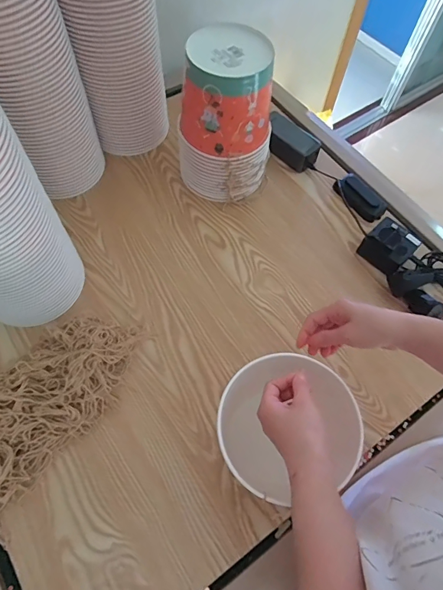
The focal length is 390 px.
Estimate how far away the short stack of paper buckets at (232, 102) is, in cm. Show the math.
Opposite edges: (229, 22), (220, 202)
Real size ≈ 31.0 cm
Size in pixels = √((229 − 220)² + (202 − 22)²) = 180 px
Distance = focal length × real size / size in pixels = 390 × 31.0 / 180 = 67.2 cm
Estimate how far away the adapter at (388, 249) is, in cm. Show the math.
Opposite edges: (404, 227), (373, 266)
Real size ≈ 8.7 cm
Size in pixels = √((404 − 373)² + (266 − 227)²) = 50 px
Distance = focal length × real size / size in pixels = 390 × 8.7 / 50 = 67.9 cm
